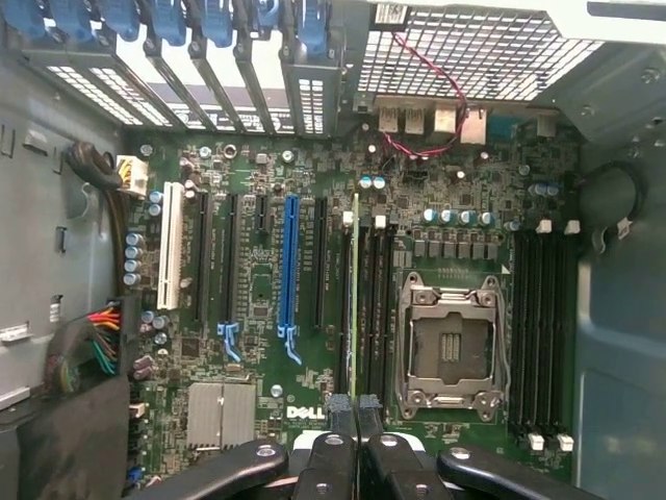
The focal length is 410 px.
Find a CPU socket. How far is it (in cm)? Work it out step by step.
Pixel: (447, 339)
Edges: (448, 407), (452, 288)
Span in pixels = √((452 − 448)² + (407 − 288)²) = 119 px
Physical span ≈ 8.3 cm
Depth = focal length × physical span / span in pixels = 410 × 8.3 / 119 = 28.6 cm
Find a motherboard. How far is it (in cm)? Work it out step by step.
Pixel: (306, 271)
Edges: (141, 295), (569, 299)
Span in pixels = √((569 − 141)² + (299 − 295)²) = 428 px
Physical span ≈ 30.3 cm
Depth = focal length × physical span / span in pixels = 410 × 30.3 / 428 = 29.0 cm
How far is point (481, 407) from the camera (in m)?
0.286
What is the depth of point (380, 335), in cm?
28.7
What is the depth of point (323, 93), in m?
0.212
